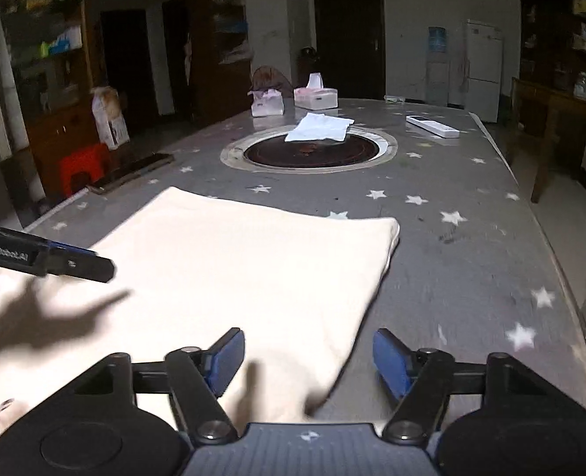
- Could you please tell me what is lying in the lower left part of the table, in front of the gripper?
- It is a piece of plain, cream-coloured cloth spread over the tabletop.
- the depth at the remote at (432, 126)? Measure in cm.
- Around 62.2 centimeters.
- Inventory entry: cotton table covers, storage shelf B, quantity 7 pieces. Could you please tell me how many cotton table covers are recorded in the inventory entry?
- The entry records 7 pieces.
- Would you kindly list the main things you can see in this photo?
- Dark table with white stars, pale cloth, round dark inset, tissue packs, white paper or cloth, bottles, black gripper parts.
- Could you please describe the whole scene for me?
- A dark grey table decorated with white stars stands in an indoor room, with a pale cloth spread over its near side. Farther back, a dark round inset is set into the table, with a folded white sheet and tissue packs near it. Black gripper parts show along the bottom edge, and there are doors and shelves in the background.
